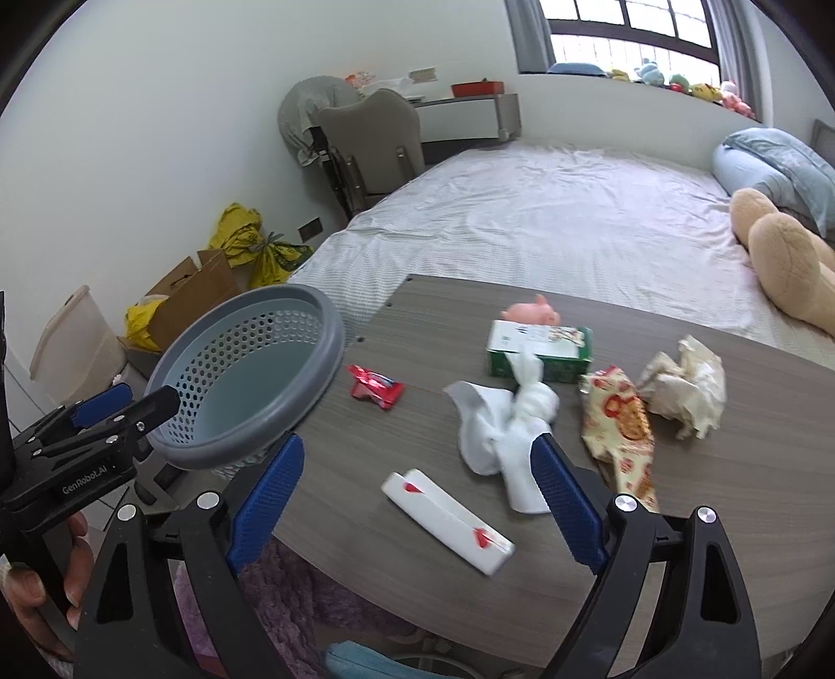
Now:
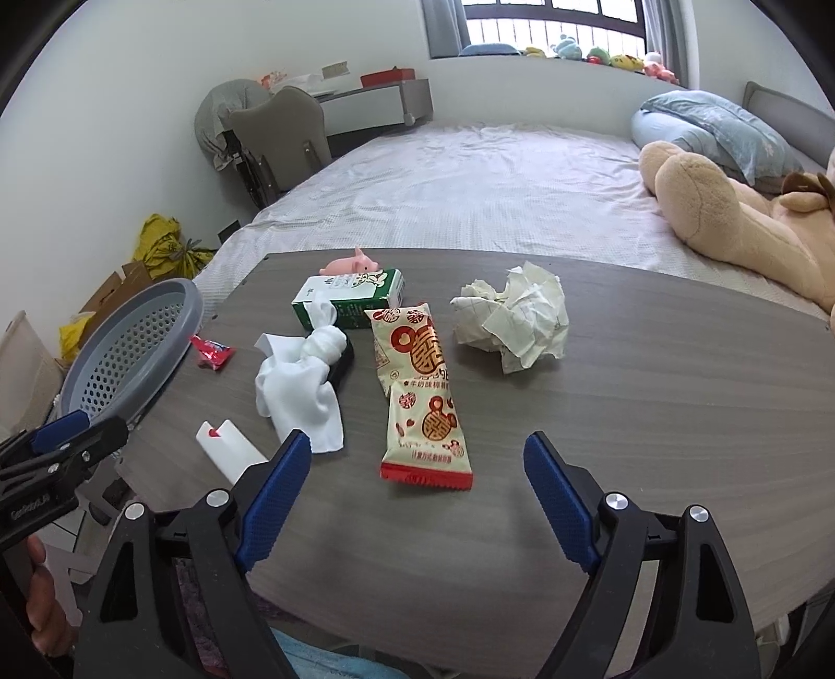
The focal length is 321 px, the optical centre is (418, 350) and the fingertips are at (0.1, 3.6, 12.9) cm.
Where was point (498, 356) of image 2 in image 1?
[677, 425]
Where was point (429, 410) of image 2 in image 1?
[643, 475]
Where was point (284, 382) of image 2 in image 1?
[522, 446]
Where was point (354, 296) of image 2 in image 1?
[557, 353]
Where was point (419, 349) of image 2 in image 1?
[626, 417]
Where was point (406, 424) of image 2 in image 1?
[626, 487]
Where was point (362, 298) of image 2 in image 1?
[567, 357]
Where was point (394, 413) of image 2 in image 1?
[617, 477]
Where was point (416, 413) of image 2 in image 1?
[633, 477]
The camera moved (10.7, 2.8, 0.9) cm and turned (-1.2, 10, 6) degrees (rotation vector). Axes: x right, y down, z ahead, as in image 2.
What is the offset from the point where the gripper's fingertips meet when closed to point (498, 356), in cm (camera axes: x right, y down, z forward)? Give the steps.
In image 1: (677, 425)
Lens distortion: too large to triangulate
Estimated depth ≈ 20.5 cm
Right of the camera = (x − centre x) × depth / focal length = (498 − 418) × 20.5 / 321 = 5.1 cm
Down from the camera = (y − centre y) × depth / focal length = (356 − 350) × 20.5 / 321 = 0.4 cm
From the fingertips = (right, down, depth) − fingertips = (5.1, 0.4, 20.5) − (0.1, 3.6, 12.9) = (5.0, -3.2, 7.6) cm
Is that point where the fingertips would close? no
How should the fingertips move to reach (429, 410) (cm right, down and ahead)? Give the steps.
In image 1: (643, 475)
Lens distortion: too large to triangulate
Estimated depth ≈ 15.9 cm
Right of the camera = (x − centre x) × depth / focal length = (429 − 418) × 15.9 / 321 = 0.5 cm
Down from the camera = (y − centre y) × depth / focal length = (410 − 350) × 15.9 / 321 = 3.0 cm
From the fingertips = (right, down, depth) − fingertips = (0.5, 3.0, 15.9) − (0.1, 3.6, 12.9) = (0.4, -0.6, 3.0) cm
Is that point where the fingertips would close? no
